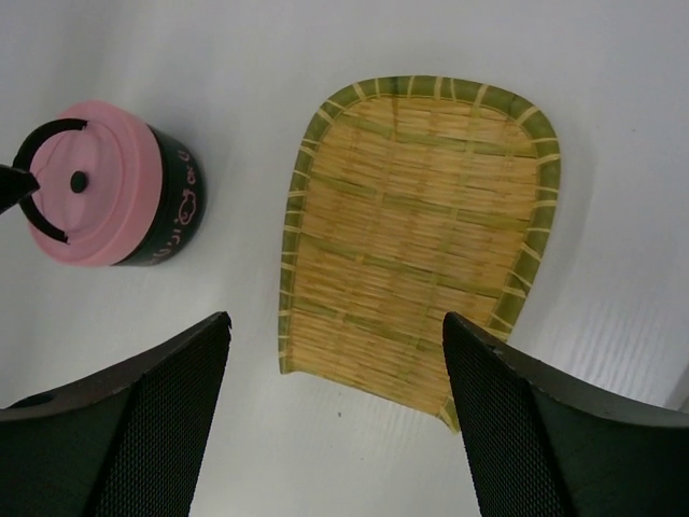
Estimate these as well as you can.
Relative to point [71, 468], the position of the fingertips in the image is higher.
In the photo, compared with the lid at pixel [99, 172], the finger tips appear lower.
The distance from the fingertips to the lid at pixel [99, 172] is 9.6 inches.
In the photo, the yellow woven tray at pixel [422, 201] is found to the right of the gripper.
